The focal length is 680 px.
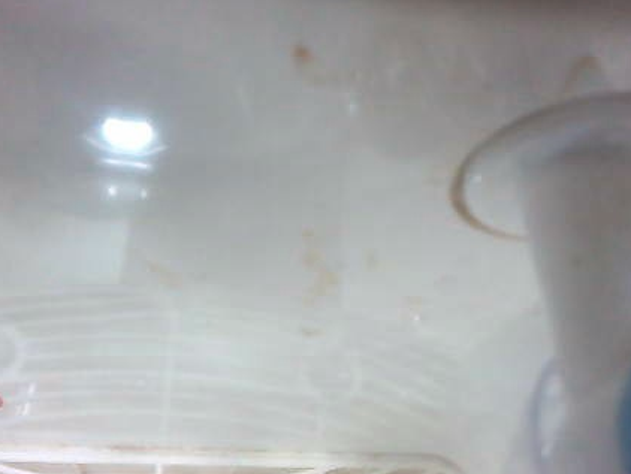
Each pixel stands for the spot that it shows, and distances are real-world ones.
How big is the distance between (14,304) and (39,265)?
18mm

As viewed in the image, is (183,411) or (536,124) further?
(183,411)

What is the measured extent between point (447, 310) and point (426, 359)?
0.091ft

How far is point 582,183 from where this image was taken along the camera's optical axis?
3.60 inches

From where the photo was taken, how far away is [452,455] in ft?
0.753

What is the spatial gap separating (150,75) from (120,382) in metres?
0.108

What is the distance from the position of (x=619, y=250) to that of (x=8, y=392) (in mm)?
147

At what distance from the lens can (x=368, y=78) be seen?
7.9 cm

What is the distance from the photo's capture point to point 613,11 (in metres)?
0.072

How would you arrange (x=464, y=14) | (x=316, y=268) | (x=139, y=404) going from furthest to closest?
1. (x=139, y=404)
2. (x=316, y=268)
3. (x=464, y=14)

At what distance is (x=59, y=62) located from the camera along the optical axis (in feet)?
0.250

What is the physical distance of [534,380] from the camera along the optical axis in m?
0.169

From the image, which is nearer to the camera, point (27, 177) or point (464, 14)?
point (464, 14)

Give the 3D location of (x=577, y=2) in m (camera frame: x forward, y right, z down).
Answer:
(0.071, 0.027, -0.024)

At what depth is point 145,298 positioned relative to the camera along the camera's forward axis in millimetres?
127

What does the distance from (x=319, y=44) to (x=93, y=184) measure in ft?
0.132

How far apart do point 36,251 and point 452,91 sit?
0.072 metres

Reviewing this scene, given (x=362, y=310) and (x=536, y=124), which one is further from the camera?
(x=362, y=310)

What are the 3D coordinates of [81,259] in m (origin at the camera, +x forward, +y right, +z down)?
(0.114, -0.039, 0.004)

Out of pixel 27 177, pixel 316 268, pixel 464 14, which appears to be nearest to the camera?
pixel 464 14

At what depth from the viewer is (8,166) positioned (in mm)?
92

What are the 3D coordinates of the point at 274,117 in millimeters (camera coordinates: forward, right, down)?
(84, -5, -15)

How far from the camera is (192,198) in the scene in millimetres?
99
